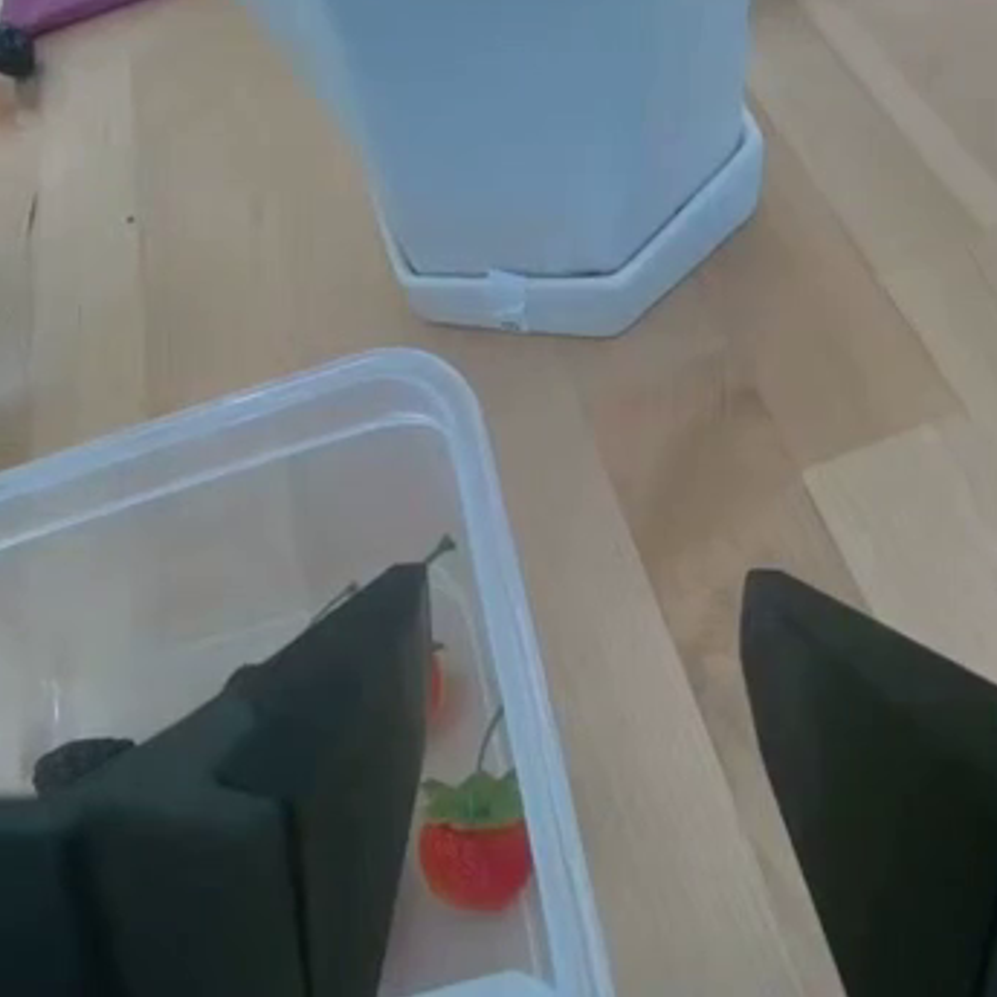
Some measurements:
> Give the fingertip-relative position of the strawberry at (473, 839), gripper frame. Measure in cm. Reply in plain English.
In the end effector's own frame, reaching the strawberry at (473, 839) takes a move of 1.6 centimetres to the left, 9.0 centimetres down and 7.0 centimetres forward.
